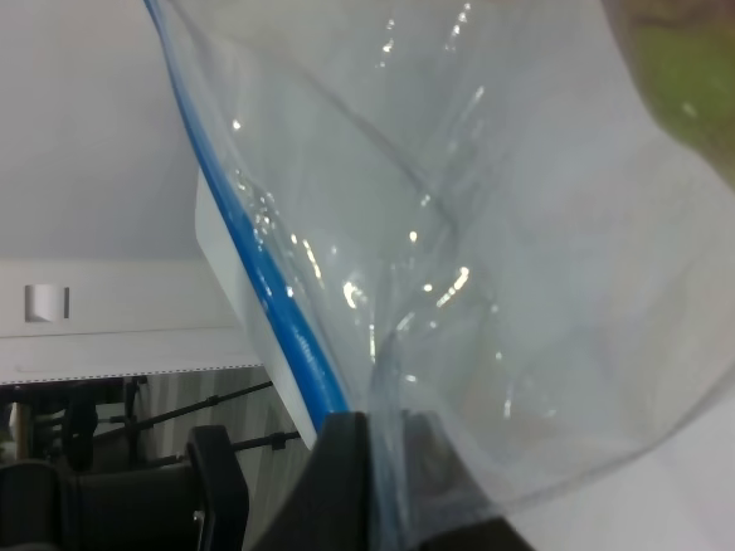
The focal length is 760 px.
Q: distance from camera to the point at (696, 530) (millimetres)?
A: 91 millimetres
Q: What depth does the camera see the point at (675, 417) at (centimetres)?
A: 24.3 centimetres
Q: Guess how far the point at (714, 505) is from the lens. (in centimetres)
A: 9.0 centimetres
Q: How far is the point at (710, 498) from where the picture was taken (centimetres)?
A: 9.1 centimetres
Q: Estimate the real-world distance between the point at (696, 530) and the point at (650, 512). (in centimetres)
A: 1.2 centimetres
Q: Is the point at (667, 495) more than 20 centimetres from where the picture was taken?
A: no
